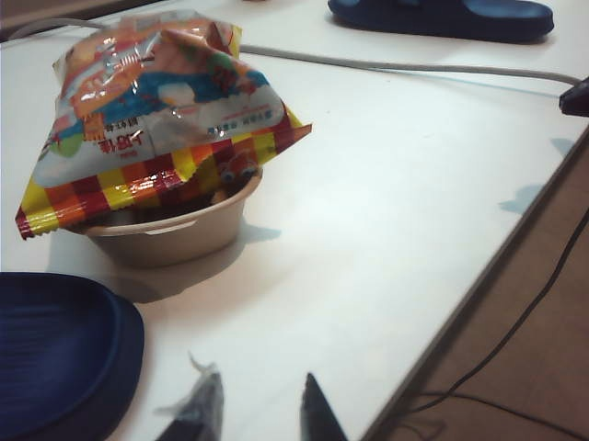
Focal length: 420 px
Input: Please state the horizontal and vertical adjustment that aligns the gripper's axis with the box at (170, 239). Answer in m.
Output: Left 0.059 meters, down 0.033 meters.
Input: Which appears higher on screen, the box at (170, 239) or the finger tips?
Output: The box at (170, 239).
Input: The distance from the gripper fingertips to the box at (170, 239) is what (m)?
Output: 0.136 meters.
